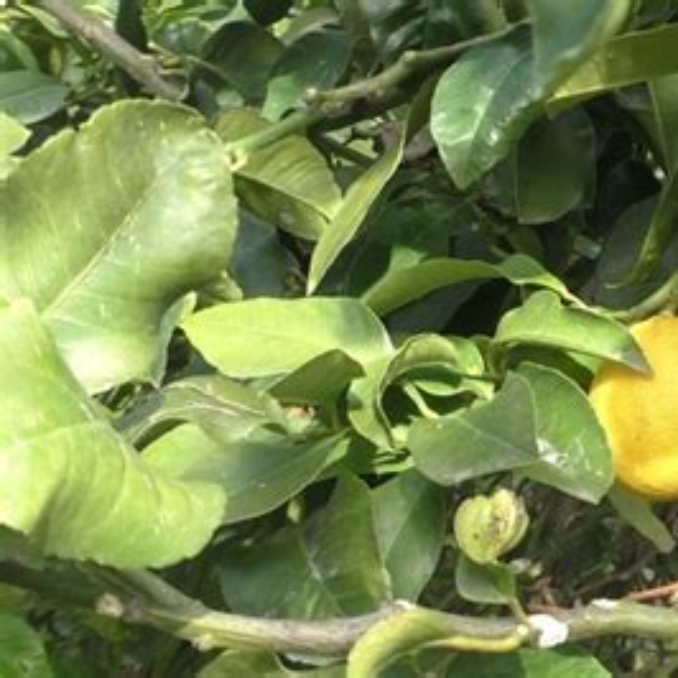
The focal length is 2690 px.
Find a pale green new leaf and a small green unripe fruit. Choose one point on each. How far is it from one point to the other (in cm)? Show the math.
Pale green new leaf: pixel (284, 335), depth ≈ 94.2 cm
Small green unripe fruit: pixel (490, 526), depth ≈ 89.7 cm
Gap in the image plane ≈ 9.8 cm
Depth gap = 94.2 - 89.7 = 4.5 cm
Distance = sqrt(gap in the image plane^2 + depth gap^2) = sqrt(9.8^2 + 4.5^2) = 10.8 cm
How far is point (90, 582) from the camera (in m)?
0.868
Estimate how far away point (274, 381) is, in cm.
95.5
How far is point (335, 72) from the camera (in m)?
1.075
